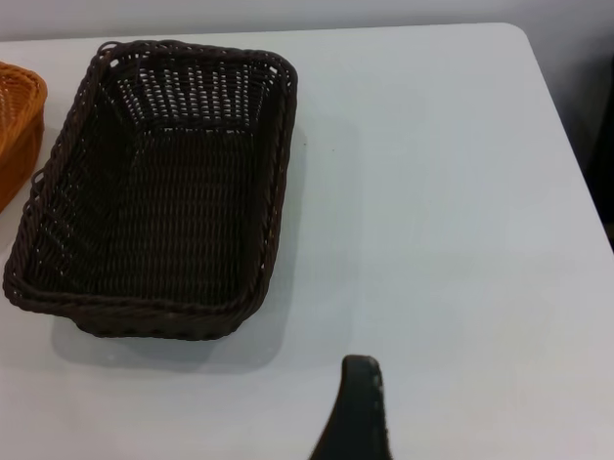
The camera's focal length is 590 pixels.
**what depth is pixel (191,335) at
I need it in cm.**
Roughly 48.2 cm from the viewpoint.

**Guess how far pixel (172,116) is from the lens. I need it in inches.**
It's 25.2 in away.

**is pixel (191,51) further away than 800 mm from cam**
No

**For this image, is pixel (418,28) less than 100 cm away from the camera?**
Yes

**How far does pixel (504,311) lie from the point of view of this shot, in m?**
About 0.516 m from the camera.

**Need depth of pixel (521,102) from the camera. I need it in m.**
Roughly 0.659 m from the viewpoint.

